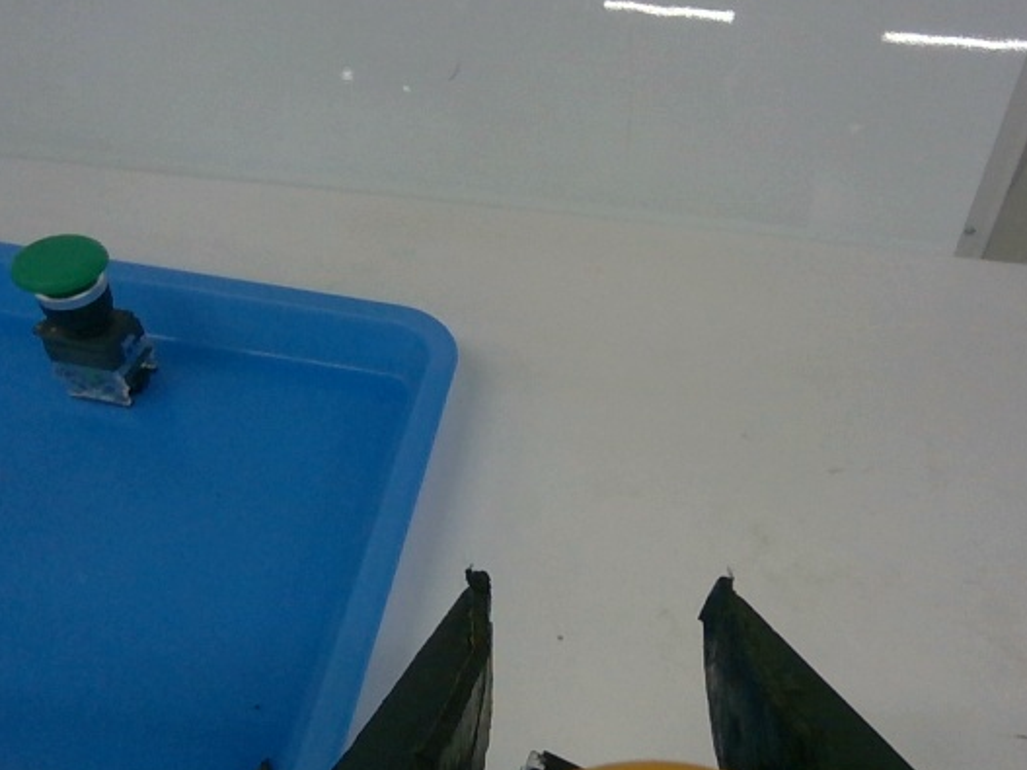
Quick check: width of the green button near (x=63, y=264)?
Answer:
3.7 cm
